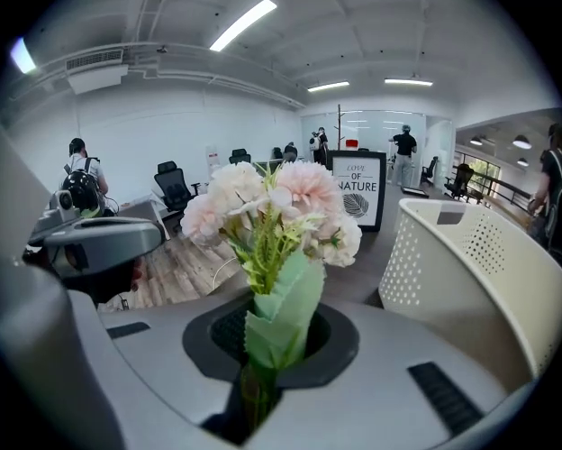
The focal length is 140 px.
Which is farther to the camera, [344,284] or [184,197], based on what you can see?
[184,197]

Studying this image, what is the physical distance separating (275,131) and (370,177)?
4.804 meters

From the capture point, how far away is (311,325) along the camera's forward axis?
6.9 cm

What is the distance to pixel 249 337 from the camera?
0.067m

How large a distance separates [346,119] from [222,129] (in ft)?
12.776

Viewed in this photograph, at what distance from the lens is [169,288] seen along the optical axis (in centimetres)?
104.8

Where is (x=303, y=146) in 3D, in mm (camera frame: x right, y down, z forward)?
(925, -3087, 4894)

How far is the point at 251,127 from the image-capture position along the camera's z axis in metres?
3.357

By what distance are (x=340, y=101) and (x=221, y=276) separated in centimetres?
571.7

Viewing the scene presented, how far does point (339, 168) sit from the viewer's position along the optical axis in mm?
306

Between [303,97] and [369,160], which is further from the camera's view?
[303,97]

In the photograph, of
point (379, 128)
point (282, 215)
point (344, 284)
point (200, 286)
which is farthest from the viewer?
point (379, 128)

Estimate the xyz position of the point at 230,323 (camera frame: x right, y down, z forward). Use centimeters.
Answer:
(-2.7, 5.3, 6.2)

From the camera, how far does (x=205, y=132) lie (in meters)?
2.516

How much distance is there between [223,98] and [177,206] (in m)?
2.977

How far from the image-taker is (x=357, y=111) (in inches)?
128.33

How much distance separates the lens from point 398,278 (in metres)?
0.130
